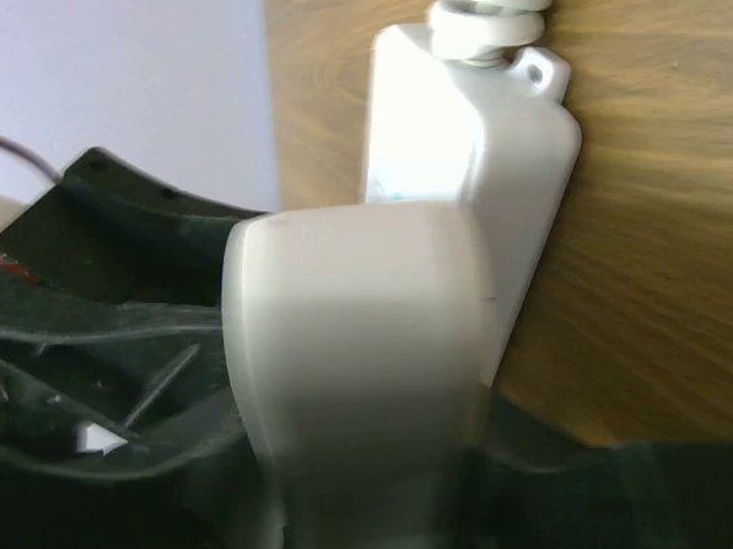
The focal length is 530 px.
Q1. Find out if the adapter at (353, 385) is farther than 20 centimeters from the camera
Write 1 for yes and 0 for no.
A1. 0

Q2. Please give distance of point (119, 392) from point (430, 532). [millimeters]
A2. 141 millimeters

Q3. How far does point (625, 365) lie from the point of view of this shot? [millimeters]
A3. 122 millimeters

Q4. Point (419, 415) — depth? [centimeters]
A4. 7.3 centimeters

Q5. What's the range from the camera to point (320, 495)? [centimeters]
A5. 8.2 centimeters

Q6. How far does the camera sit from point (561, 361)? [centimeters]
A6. 14.5 centimeters

